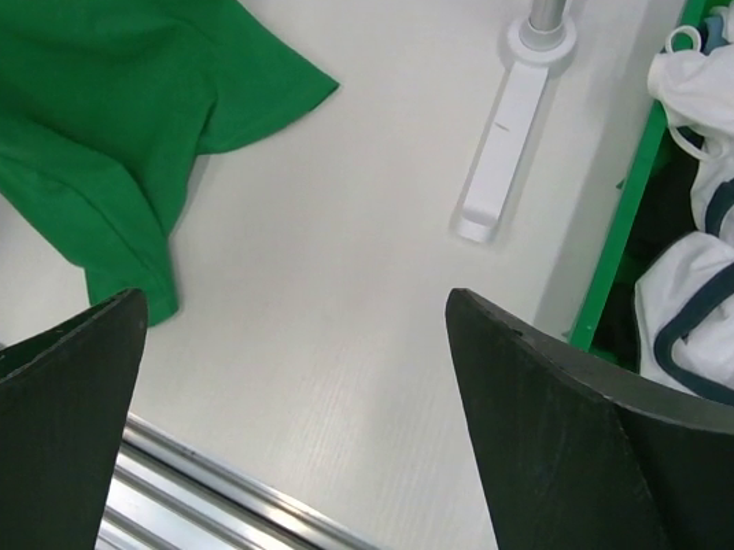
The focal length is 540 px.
tool tip to the green cloth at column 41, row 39, distance please
1. 122.2 centimetres
2. 69.4 centimetres
3. 39.4 centimetres
Answer: 3
